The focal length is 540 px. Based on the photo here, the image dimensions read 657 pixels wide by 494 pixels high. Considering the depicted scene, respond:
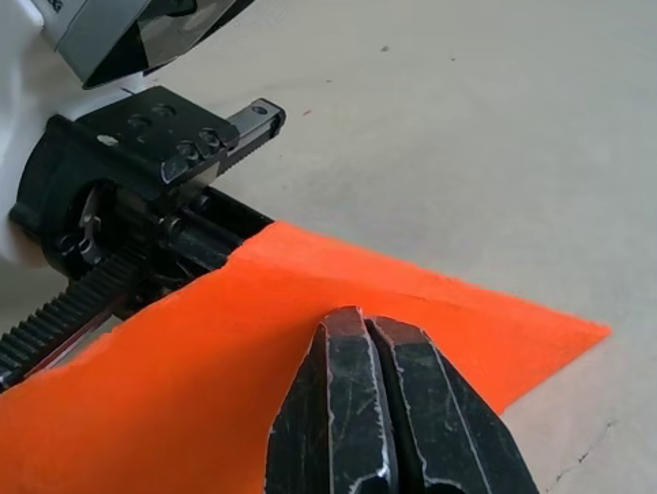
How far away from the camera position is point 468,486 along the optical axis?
0.186ft

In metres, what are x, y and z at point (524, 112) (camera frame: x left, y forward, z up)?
(-0.099, 0.271, 0.068)

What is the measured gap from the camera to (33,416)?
0.363ft

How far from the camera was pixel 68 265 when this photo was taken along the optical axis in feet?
0.472

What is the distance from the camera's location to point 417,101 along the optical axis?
0.953 feet

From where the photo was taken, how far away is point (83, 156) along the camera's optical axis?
5.15 inches

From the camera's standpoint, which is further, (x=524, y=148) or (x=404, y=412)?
(x=524, y=148)

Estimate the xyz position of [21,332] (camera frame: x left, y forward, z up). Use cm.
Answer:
(7.1, 12.2, -2.0)

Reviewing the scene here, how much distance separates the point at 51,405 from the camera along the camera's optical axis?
113mm

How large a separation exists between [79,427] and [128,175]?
5.8cm

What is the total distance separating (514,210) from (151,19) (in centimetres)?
15.8

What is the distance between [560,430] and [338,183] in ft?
0.467

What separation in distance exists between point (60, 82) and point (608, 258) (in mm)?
188

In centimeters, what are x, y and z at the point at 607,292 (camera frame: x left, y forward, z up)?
(-9.8, 18.6, -1.6)

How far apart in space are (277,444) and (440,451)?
0.068 feet

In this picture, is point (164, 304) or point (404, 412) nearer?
point (404, 412)

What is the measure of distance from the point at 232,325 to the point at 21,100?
7.5 cm

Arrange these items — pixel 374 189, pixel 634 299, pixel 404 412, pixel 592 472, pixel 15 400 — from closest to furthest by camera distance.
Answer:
pixel 404 412
pixel 15 400
pixel 592 472
pixel 634 299
pixel 374 189

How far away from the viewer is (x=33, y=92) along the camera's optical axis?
130 millimetres

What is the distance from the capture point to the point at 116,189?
0.450 feet

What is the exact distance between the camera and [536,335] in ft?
0.464

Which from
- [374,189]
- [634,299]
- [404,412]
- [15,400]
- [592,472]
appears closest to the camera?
[404,412]

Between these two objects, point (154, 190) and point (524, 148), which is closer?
point (154, 190)
